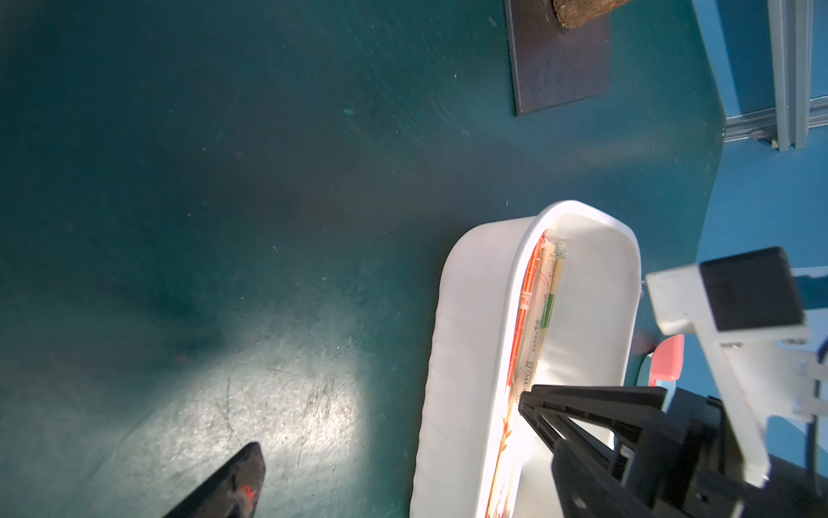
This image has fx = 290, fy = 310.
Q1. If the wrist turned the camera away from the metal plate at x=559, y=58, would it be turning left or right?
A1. left

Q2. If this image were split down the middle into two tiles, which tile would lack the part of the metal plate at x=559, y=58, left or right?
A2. left

